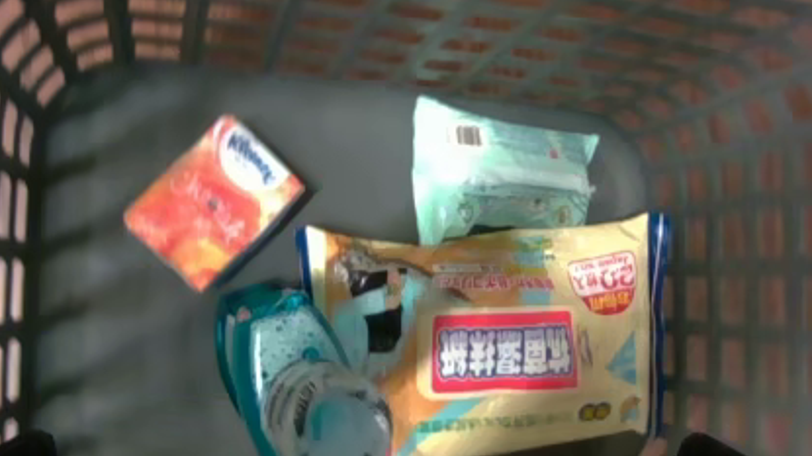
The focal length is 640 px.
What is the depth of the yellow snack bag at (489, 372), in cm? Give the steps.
True span ~ 11.9 cm
Edges: (484, 236), (493, 453)
Apparent span = sqrt((493 - 484)**2 + (453 - 236)**2) = 217 px
Distance from the camera = focal length * true span / apparent span = 640 * 11.9 / 217 = 35.1 cm
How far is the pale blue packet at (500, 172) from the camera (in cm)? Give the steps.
True span ~ 10.3 cm
Edges: (413, 169), (585, 176)
Apparent span = sqrt((585 - 413)**2 + (176 - 169)**2) = 172 px
Distance from the camera = focal length * true span / apparent span = 640 * 10.3 / 172 = 38.3 cm
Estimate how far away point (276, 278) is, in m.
0.340
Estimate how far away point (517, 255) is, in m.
0.353
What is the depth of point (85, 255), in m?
0.311
